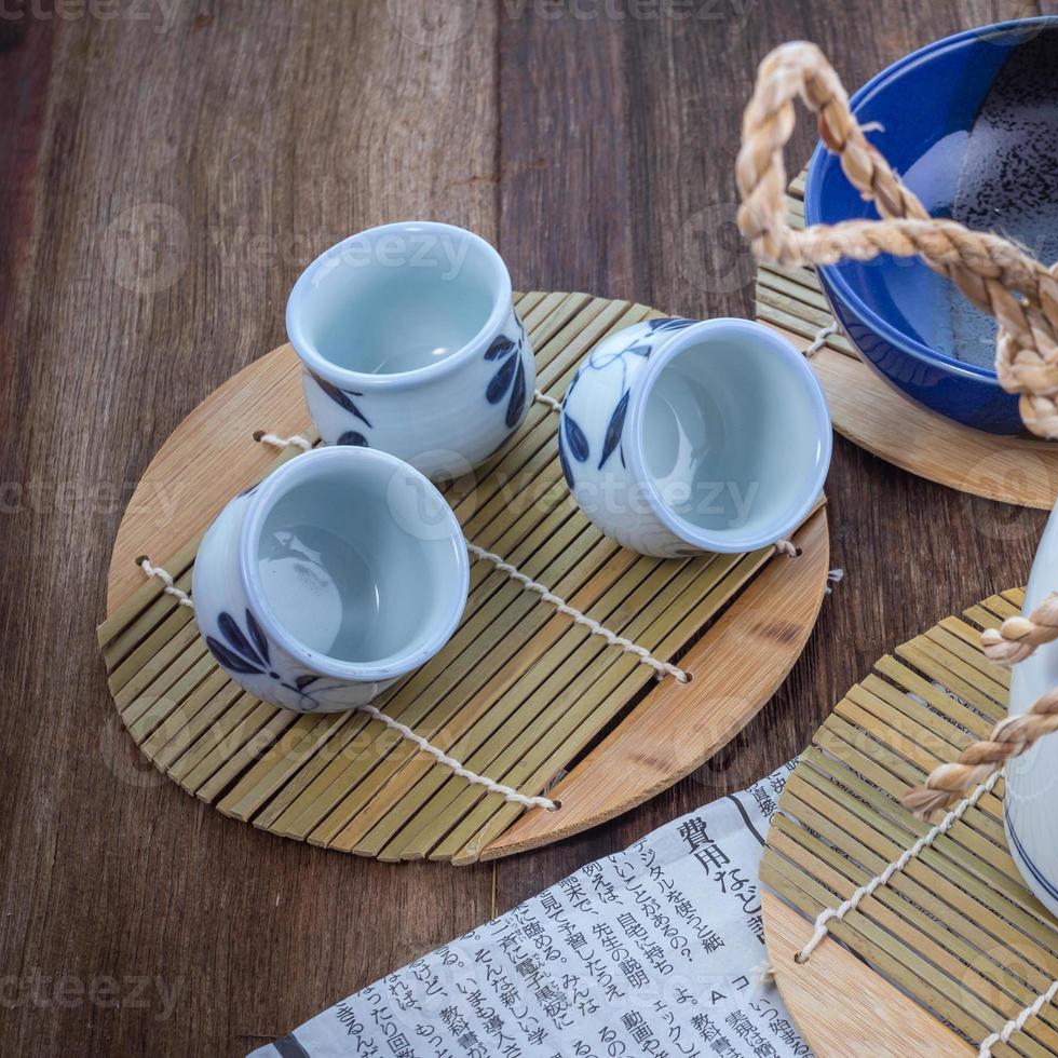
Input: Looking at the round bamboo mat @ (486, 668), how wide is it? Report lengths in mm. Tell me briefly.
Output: Around 144 millimeters, I'd say.
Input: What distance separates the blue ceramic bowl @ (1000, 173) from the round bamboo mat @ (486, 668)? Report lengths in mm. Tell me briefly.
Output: Somewhere around 165 millimeters.
